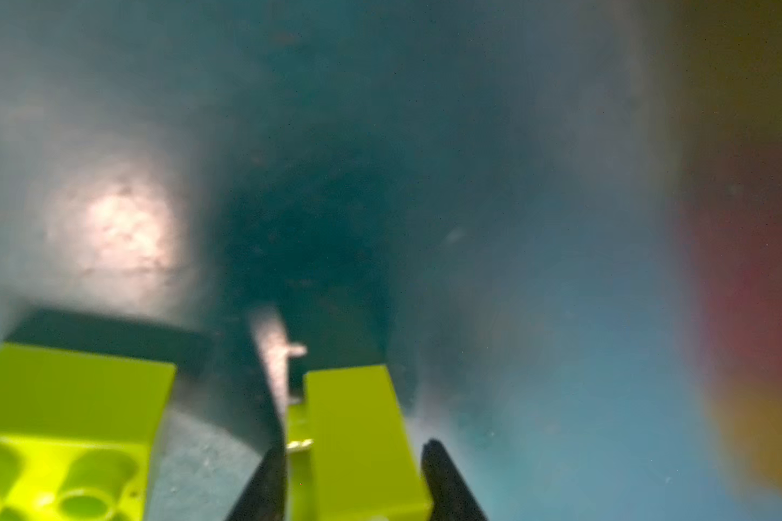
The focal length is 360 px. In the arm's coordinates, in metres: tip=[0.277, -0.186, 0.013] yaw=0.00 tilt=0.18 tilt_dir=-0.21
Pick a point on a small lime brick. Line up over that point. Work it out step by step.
Small lime brick: at (357, 437)
Where the gripper would land: (341, 433)
Offset right in the picture ≈ 0.001 m
Offset up in the picture ≈ 0.024 m
Picture right, in the arm's axes = (cos(yaw), sin(yaw)) = (cos(0.00), sin(0.00)) = (1.000, 0.000)
Picture up, in the arm's axes = (-sin(yaw), cos(yaw)) = (0.000, 1.000)
Move = offset right * picture right + offset up * picture up = 0.001 * (1.000, 0.000) + 0.024 * (0.000, 1.000) = (0.001, 0.024) m
New position = tip + move = (0.277, -0.186) + (0.001, 0.024) = (0.278, -0.162) m
Length of the move = sqrt(0.001^2 + 0.024^2) = 0.024 m
Lined up before the move (within 0.02 m)? 0.024 >= 0.02, so no
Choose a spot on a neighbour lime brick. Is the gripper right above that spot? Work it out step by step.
Neighbour lime brick: at (42, 432)
Where the gripper would land: (341, 433)
Offset right in the picture ≈ -0.051 m
Offset up in the picture ≈ 0.037 m
Picture right, in the arm's axes = (cos(yaw), sin(yaw)) = (cos(0.00), sin(0.00)) = (1.000, 0.000)
Picture up, in the arm's axes = (-sin(yaw), cos(yaw)) = (0.000, 1.000)
Move = offset right * picture right + offset up * picture up = -0.051 * (1.000, 0.000) + 0.037 * (0.000, 1.000) = (-0.051, 0.037) m
New position = tip + move = (0.277, -0.186) + (-0.051, 0.037) = (0.226, -0.149) m
Length of the move = sqrt((-0.051)^2 + 0.037^2) = 0.063 m
Lined up (within 0.02 m)? 0.063 >= 0.02, so no
